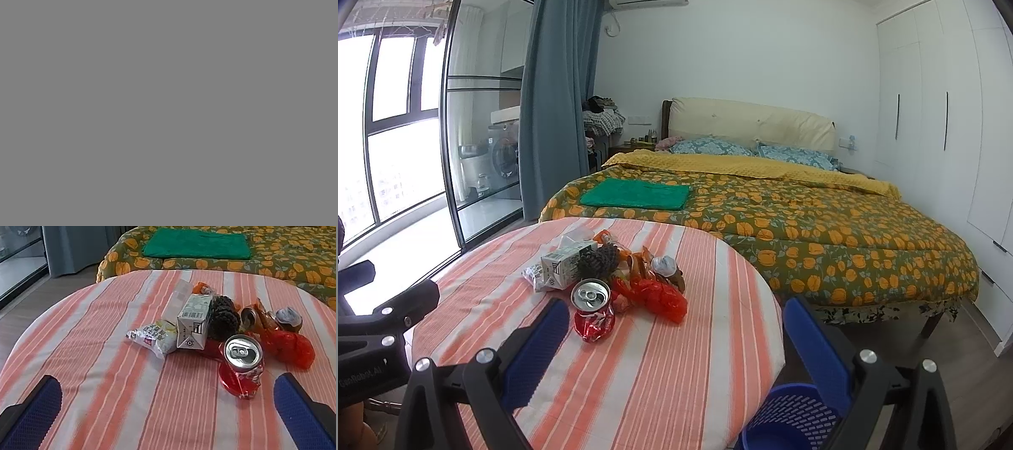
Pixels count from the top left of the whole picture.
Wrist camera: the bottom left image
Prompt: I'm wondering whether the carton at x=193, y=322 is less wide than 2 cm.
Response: no

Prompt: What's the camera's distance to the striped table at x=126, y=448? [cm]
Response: roughly 26.8 cm

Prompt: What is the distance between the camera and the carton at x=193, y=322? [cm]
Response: roughly 35.5 cm

